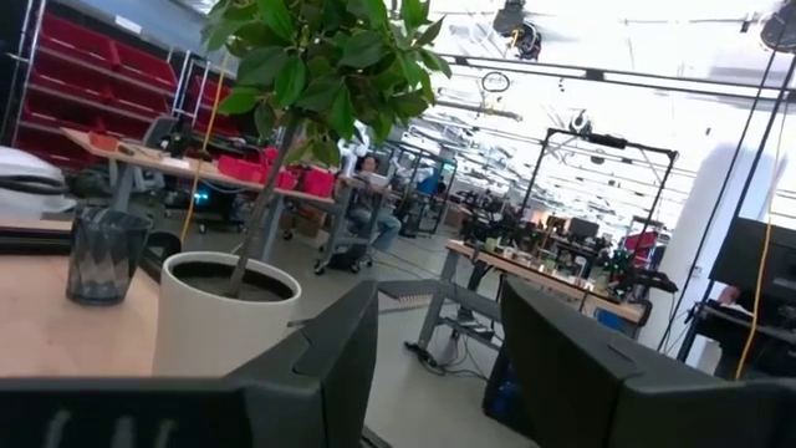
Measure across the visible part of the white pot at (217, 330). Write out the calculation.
Real size ≈ 11.4 cm
Opposite edges: (159, 311), (288, 322)
Size in pixels = √((288 − 159)² + (322 − 311)²) = 129 px
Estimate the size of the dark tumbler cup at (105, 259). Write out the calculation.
Real size ≈ 12.6 cm
Opposite edges: (96, 304), (115, 212)
Size in pixels = √((115 − 96)² + (304 − 212)²) = 94 px
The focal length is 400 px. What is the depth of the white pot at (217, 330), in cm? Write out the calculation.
Depth = focal length × real size ÷ size in pixels = 400 × 11.4 ÷ 129 = 35.3 cm
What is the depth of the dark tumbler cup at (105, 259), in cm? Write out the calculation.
Depth = focal length × real size ÷ size in pixels = 400 × 12.6 ÷ 94 = 53.6 cm
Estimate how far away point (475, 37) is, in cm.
458.4
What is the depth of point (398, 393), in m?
2.195
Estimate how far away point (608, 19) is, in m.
3.795
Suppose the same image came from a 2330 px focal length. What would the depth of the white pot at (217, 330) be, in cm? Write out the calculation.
Depth = focal length × real size ÷ size in pixels = 2330 × 11.4 ÷ 129 = 205.9 cm
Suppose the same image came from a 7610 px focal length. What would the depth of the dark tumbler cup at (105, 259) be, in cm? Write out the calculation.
Depth = focal length × real size ÷ size in pixels = 7610 × 12.6 ÷ 94 = 1020.1 cm
